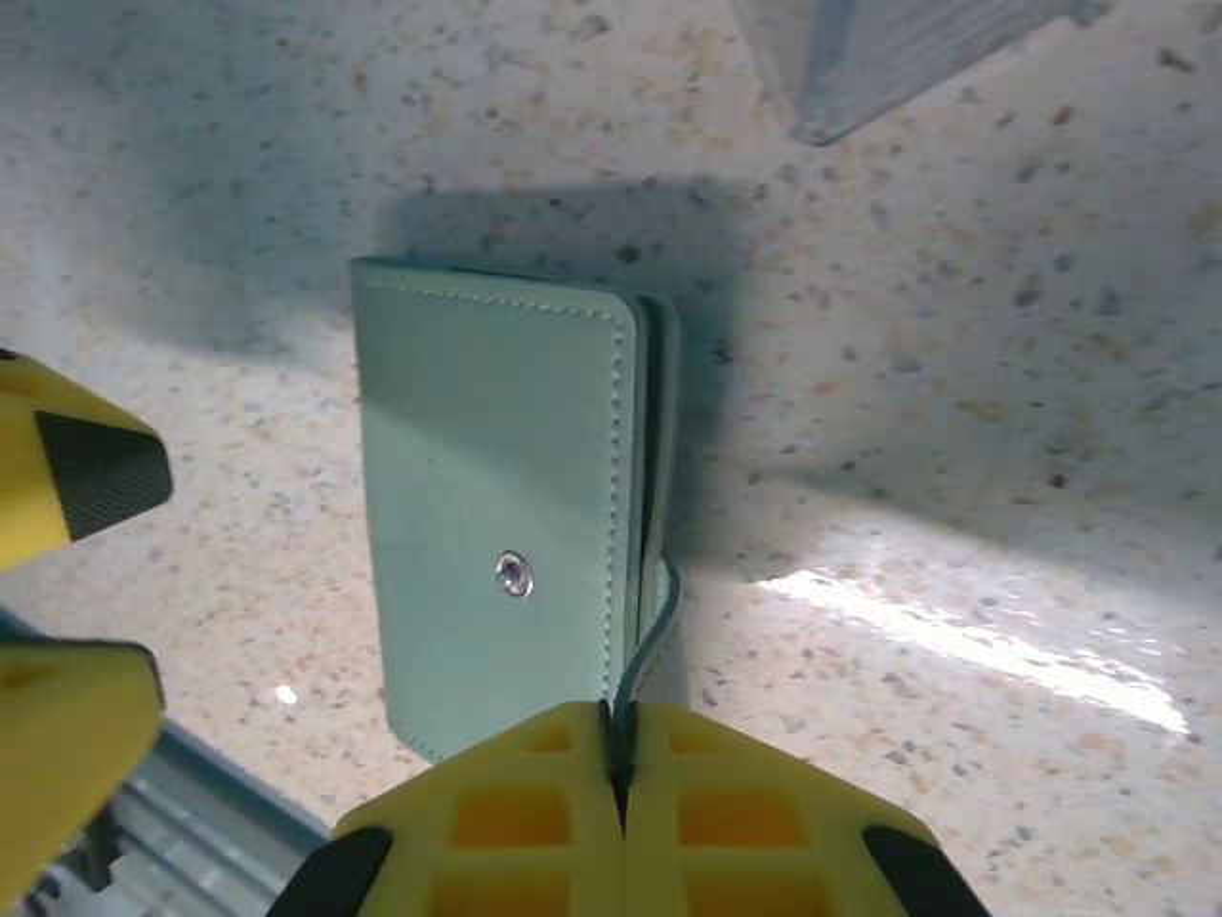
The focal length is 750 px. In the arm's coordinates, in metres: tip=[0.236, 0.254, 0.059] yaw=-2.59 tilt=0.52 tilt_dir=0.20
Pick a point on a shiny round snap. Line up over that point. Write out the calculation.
Shiny round snap: pixel (516, 574)
Going straight down, the gripper lands at: (758, 583)
Error right in the picture ≈ -0.038 m
Error up in the picture ≈ 0.002 m
Picture right, in the arm's axes = (cos(yaw), sin(yaw)) = (cos(-2.59), sin(-2.59)) = (-0.852, -0.524)
Picture up, in the arm's axes = (-sin(yaw), cos(yaw)) = (0.524, -0.852)
Move = error right · picture right + error up · picture up = -0.038 · (-0.852, -0.524) + 0.002 · (0.524, -0.852) = (0.033, 0.018) m
New position = tip + move = (0.236, 0.254) + (0.033, 0.018) = (0.269, 0.272) m
Length of the move = √(0.033² + 0.018²) = 0.038 m
Already lined up (within 0.02 m)? 0.038 ≥ 0.02, so no
